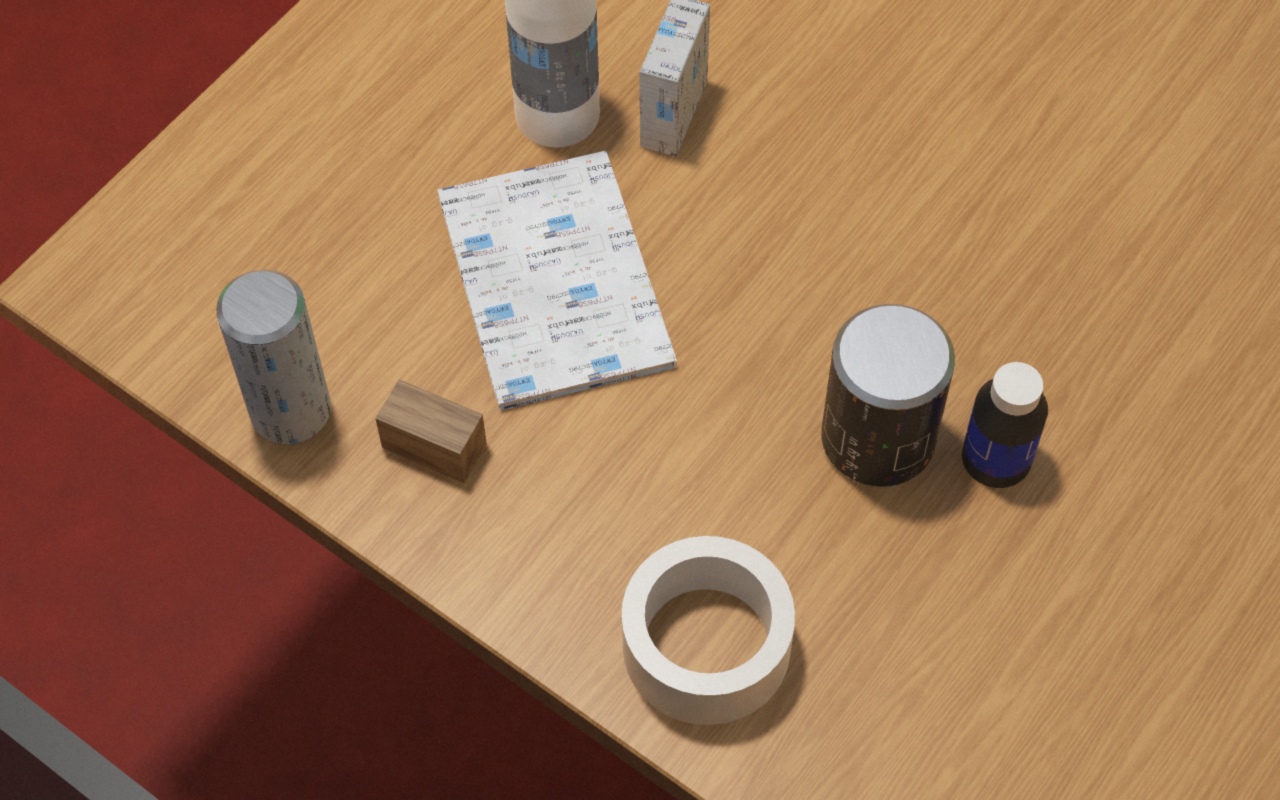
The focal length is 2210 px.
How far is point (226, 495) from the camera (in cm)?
218.8
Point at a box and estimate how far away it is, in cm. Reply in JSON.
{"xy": [674, 75], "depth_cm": 146.4}
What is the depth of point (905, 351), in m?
1.331
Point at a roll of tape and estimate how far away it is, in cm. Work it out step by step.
Position in the image: (707, 573)
Opposite edges: (708, 536), (708, 724)
Span in the image = 724 - 536 = 188 px
True span: about 11.3 cm
Depth = focal length * true span / span in the image = 2210 * 11.3 / 188 = 132.8 cm
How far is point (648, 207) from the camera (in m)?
1.516
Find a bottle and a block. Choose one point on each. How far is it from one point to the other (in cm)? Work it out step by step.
Bottle: at (1005, 426), depth: about 134.7 cm
Block: at (431, 430), depth: about 138.6 cm
Offset in the image plane: about 35.4 cm
Depth offset = 138.6 - 134.7 = 3.9 cm
Total distance = sqrt(offset in the image plane^2 + depth offset^2) = sqrt(35.4^2 + 3.9^2) = 35.6 cm
